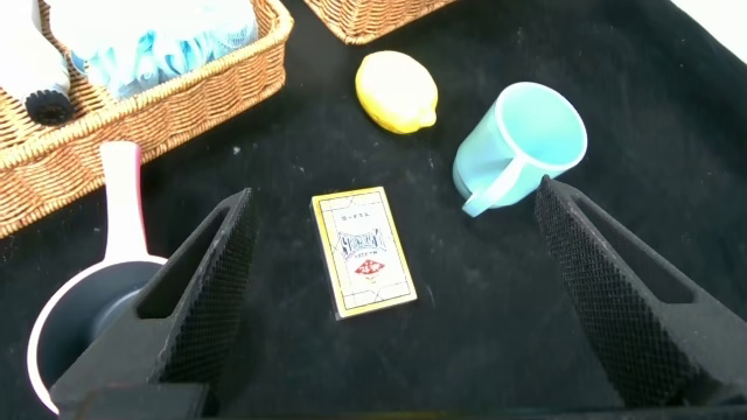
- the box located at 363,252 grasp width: 6.2 centimeters
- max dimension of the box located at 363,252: 9.7 centimeters
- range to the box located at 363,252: 29.3 centimeters
